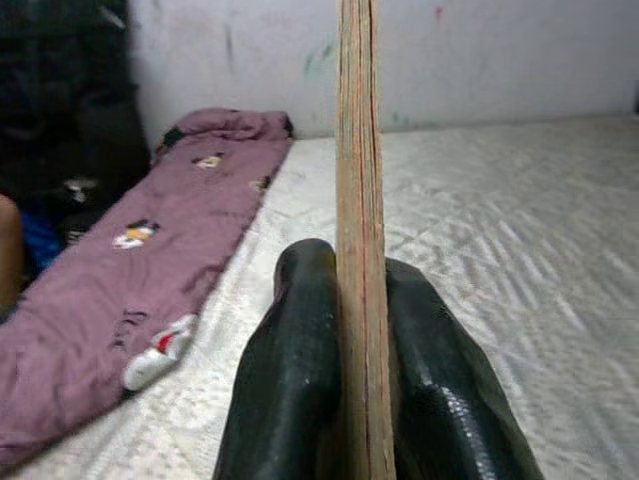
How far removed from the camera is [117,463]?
19.63 inches

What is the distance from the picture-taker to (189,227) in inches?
38.56

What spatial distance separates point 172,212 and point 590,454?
0.976 meters

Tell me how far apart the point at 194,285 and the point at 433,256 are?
47.1 cm

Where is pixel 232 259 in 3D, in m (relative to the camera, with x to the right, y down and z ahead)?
(-0.194, 0.044, 0.877)

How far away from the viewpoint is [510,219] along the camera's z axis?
2.999 ft

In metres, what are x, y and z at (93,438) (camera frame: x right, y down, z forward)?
(-0.301, 0.262, 0.533)

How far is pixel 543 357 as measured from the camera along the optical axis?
57.1cm

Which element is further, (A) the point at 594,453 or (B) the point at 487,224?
(B) the point at 487,224

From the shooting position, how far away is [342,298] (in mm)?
75

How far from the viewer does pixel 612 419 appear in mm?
483

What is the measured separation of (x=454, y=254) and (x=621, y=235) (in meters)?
0.347

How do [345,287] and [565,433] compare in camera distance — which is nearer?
[345,287]

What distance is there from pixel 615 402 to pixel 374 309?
0.593m

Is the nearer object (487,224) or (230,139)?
(487,224)

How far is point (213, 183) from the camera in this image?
1199 millimetres

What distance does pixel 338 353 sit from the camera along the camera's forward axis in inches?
2.41
